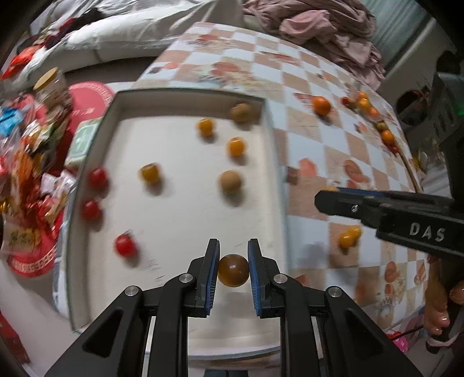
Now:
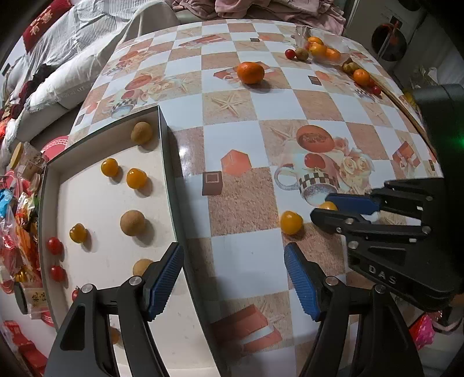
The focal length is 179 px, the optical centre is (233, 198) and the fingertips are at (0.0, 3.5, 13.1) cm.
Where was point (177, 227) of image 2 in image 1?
[280, 200]
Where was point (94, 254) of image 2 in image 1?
[163, 200]
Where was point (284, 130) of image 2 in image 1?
[337, 158]
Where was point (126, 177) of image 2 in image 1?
[228, 142]
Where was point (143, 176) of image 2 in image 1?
[244, 148]
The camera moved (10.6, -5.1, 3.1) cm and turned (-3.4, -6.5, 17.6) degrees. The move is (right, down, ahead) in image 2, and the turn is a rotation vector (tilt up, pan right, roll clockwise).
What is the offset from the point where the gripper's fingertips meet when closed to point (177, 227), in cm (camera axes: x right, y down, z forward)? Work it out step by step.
Match in image 1: (280, 200)
Lens distortion: small
With the camera's turn undone = (280, 200) rotated by (3.4, 6.5, -17.6) degrees = (299, 171)
Shift in x = 299 - 177 = 122 px
Pixels from centre = 299 - 233 = 66 px
Depth = (focal length × move right - pixels from centre × move ahead) / shift = (179 × 10.6 - 66 × 3.1) / 122 = (1897.4 - 204.6) / 122 = 1692.8 / 122 = 13.9 cm
Right of the camera ≈ -4.6 cm
Down from the camera ≈ 2.4 cm
Offset = (right, down, depth) - fingertips = (-4.6, 2.4, 13.9) - (0.0, 3.5, 13.1) = (-4.6, -1.1, 0.8) cm
Between the fingers? maybe
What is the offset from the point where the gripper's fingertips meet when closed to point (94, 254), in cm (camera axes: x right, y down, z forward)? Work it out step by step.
Match in image 1: (163, 200)
Lens distortion: too large to triangulate
Depth ≈ 14.7 cm
Right of the camera ≈ -15.4 cm
Down from the camera ≈ 6.2 cm
Offset = (right, down, depth) - fingertips = (-15.4, 6.2, 14.7) - (0.0, 3.5, 13.1) = (-15.4, 2.7, 1.6) cm
Between the fingers? no
